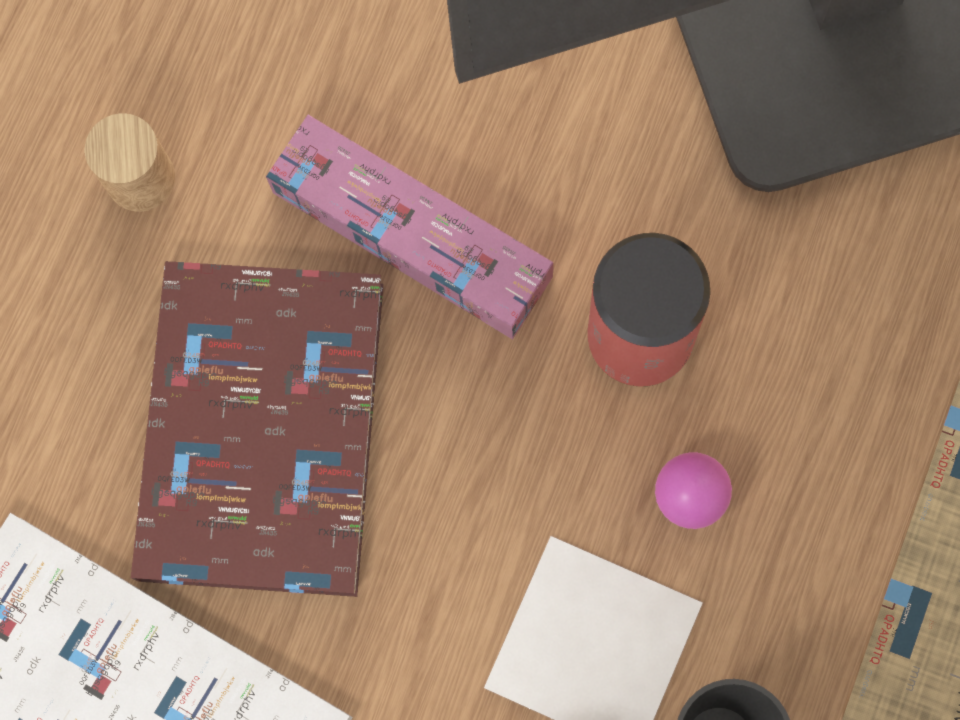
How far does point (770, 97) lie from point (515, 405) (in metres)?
0.253

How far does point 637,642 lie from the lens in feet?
3.854

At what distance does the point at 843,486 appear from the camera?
1.194 metres

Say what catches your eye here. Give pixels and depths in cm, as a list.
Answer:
- tile (592,640): 117.6 cm
- can (647,308): 109.5 cm

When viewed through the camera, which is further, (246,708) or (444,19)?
(444,19)

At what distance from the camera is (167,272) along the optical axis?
1.209 m

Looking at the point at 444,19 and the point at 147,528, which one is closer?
the point at 147,528

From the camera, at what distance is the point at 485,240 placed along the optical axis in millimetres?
1195

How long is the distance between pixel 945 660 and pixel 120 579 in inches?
36.31

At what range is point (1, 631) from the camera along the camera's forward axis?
3.826 ft

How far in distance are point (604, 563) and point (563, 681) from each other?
0.246 ft

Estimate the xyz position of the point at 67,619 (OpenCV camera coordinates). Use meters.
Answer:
(-0.245, 0.154, 1.167)

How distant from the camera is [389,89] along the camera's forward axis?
1255mm

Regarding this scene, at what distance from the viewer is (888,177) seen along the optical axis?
1234 mm

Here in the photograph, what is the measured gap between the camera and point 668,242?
1.103 metres

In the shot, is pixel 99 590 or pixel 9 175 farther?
pixel 9 175

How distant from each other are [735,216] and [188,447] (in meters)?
0.369

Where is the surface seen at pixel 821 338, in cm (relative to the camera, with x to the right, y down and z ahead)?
(21.1, -1.3, 121.3)
